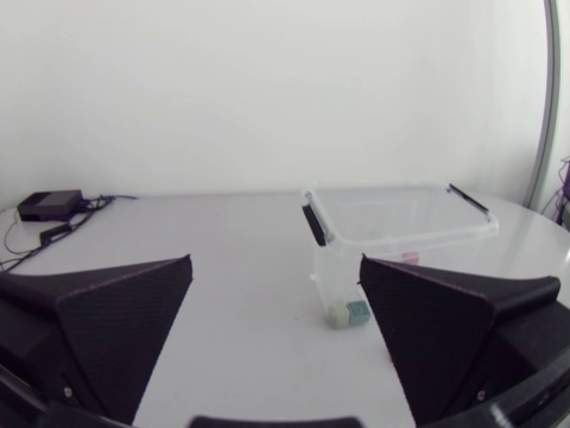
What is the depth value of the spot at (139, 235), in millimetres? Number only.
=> 583
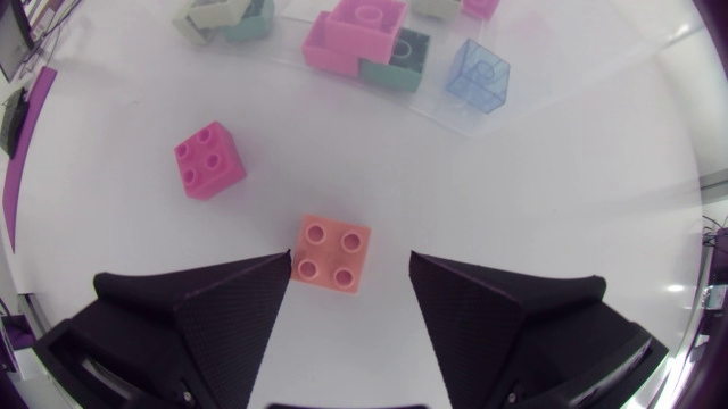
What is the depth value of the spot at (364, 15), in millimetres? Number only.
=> 98
